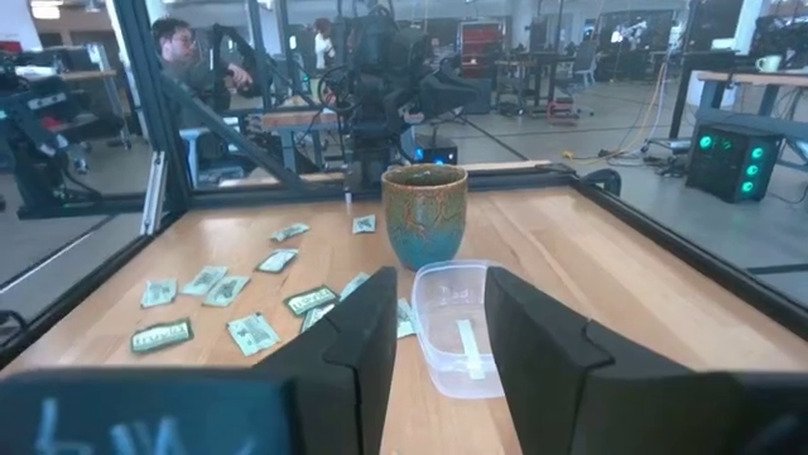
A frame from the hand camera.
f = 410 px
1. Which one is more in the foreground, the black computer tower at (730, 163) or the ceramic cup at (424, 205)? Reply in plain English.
Between the black computer tower at (730, 163) and the ceramic cup at (424, 205), the lens is nearest to the ceramic cup.
